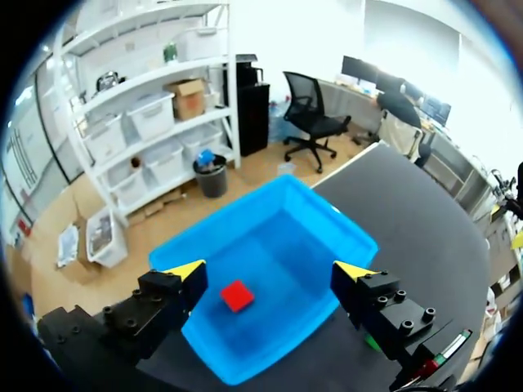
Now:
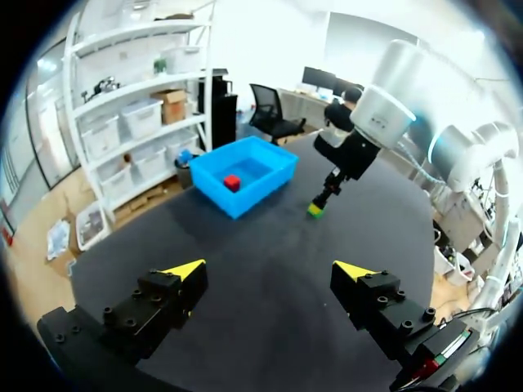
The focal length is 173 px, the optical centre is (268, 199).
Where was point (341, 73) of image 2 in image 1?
[383, 66]
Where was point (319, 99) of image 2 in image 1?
[363, 93]
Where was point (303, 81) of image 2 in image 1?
[343, 72]
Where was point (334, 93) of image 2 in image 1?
[377, 87]
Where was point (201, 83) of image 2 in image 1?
[224, 71]
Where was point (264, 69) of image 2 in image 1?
[299, 56]
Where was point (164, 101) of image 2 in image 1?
[176, 94]
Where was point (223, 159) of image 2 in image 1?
[226, 228]
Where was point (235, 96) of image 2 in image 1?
[267, 86]
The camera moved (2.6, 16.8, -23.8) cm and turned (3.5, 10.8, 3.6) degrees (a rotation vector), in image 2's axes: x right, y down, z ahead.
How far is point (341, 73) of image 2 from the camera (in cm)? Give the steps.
Same point in image 1: (383, 66)
Lens distortion: too large to triangulate
Estimated depth: about 234.6 cm
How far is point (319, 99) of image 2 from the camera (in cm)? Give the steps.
Same point in image 1: (363, 93)
Lens distortion: too large to triangulate
Estimated depth: about 213.6 cm
